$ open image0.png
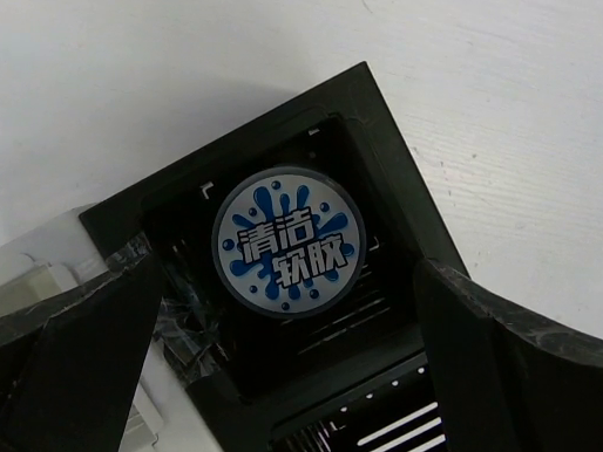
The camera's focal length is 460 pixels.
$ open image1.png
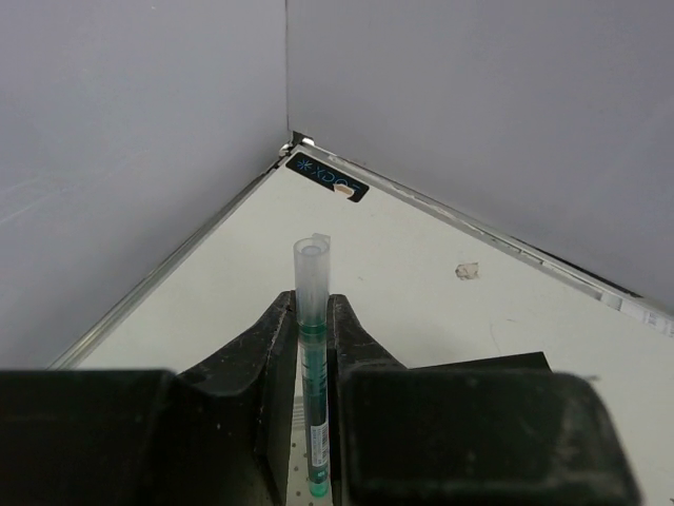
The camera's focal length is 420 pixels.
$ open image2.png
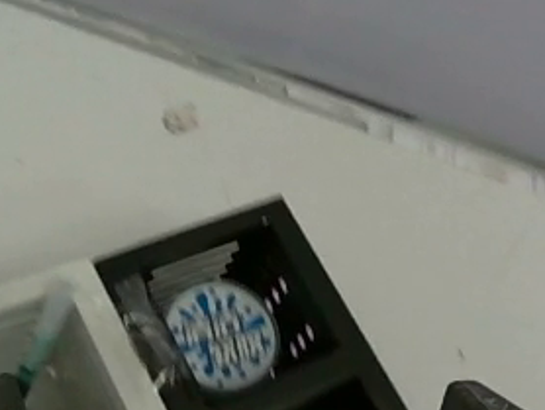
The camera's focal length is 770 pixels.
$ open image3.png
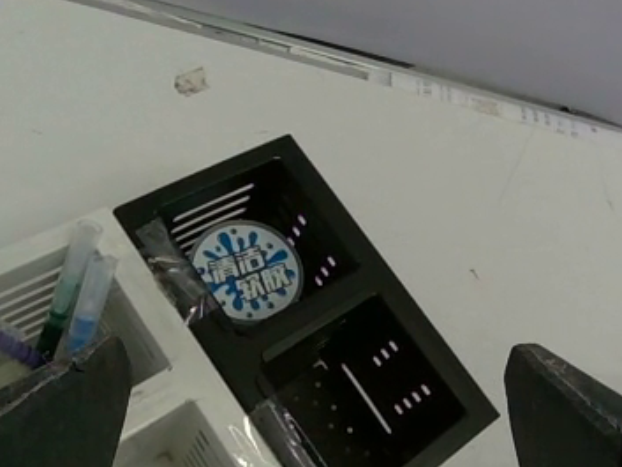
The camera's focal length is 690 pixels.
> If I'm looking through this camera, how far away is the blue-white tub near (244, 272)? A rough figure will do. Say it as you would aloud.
thirty-eight centimetres
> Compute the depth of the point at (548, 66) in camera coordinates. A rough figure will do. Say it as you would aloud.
sixty-four centimetres
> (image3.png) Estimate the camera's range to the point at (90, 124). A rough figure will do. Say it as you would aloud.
fifty-one centimetres
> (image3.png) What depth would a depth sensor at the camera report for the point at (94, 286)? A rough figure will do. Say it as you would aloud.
thirty-one centimetres
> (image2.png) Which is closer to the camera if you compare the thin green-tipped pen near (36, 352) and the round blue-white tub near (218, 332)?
the thin green-tipped pen
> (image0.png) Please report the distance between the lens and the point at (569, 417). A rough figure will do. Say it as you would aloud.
six centimetres
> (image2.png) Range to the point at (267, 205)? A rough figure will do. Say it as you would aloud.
forty centimetres
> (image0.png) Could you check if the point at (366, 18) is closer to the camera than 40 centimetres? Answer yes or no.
yes
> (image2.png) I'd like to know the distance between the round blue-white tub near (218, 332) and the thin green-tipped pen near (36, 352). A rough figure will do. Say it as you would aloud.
ten centimetres
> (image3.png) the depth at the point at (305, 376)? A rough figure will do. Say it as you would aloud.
forty-three centimetres
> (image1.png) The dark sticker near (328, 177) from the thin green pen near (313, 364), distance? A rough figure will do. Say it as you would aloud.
forty centimetres
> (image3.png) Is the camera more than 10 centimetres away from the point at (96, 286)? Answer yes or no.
yes
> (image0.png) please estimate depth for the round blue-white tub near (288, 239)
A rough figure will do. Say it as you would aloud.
nineteen centimetres
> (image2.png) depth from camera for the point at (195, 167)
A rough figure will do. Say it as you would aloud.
fifty-six centimetres
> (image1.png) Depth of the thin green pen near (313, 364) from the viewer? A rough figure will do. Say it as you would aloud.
sixteen centimetres
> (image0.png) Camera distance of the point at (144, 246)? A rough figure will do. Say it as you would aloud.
fifteen centimetres
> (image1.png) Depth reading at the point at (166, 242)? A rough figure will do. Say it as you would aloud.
forty-eight centimetres
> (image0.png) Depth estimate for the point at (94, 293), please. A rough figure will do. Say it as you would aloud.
eleven centimetres
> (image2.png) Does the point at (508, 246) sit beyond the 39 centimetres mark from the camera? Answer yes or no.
yes
